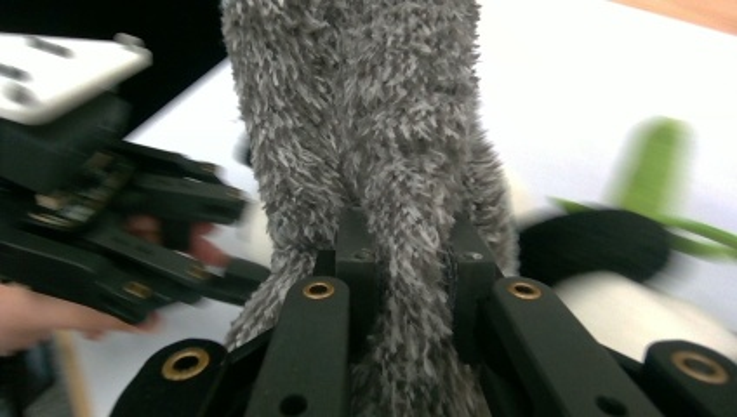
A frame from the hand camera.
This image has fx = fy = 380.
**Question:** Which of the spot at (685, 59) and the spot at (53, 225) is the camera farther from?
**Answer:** The spot at (685, 59).

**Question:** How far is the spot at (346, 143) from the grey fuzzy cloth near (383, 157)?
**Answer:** About 1.2 cm.

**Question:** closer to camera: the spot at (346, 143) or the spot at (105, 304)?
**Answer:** The spot at (346, 143).

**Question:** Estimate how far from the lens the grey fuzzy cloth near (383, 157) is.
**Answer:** About 8.9 cm.

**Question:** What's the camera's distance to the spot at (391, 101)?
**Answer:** About 8.8 cm.

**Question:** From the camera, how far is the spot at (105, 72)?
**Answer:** About 13.9 cm.

